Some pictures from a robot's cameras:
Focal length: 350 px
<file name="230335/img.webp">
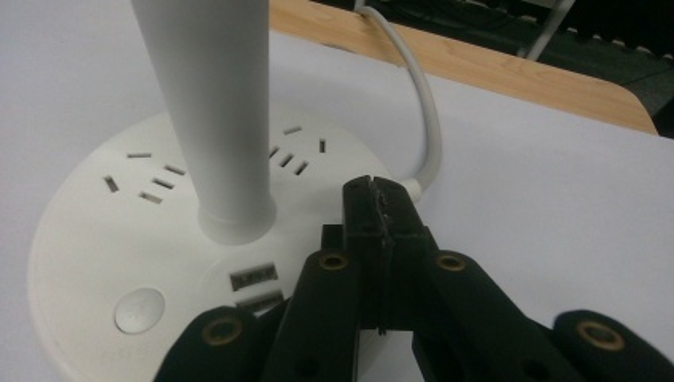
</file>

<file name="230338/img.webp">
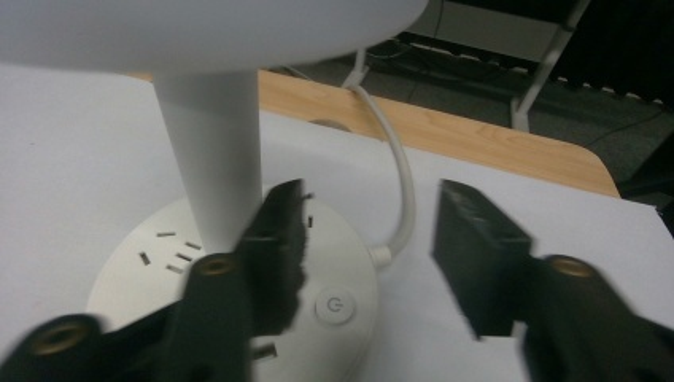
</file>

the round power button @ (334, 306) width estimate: 0.016 m.
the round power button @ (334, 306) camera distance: 0.139 m.
